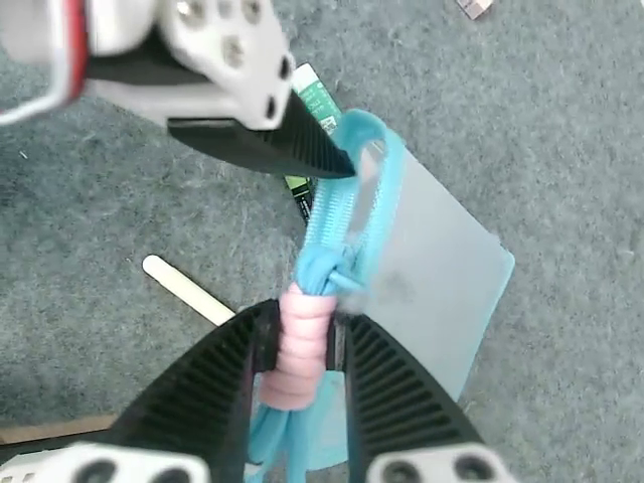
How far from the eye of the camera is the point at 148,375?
273 millimetres

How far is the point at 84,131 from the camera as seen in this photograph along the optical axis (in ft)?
0.860

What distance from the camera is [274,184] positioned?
0.292 metres

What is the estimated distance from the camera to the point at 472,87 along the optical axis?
33.6cm

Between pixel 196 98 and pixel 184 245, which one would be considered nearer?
pixel 196 98

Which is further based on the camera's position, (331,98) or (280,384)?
(331,98)

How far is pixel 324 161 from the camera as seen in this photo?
144mm

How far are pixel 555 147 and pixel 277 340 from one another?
315mm

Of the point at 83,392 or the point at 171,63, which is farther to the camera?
the point at 83,392

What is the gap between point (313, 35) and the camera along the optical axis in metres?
0.301

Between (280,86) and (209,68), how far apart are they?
0.024m

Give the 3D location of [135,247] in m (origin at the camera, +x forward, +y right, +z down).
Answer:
(0.270, -0.116, 0.003)

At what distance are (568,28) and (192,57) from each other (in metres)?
0.379

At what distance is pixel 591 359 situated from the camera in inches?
14.36

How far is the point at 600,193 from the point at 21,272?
0.411m

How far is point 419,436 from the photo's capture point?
0.278ft

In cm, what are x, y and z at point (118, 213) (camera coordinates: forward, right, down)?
(26.8, -12.5, -1.7)
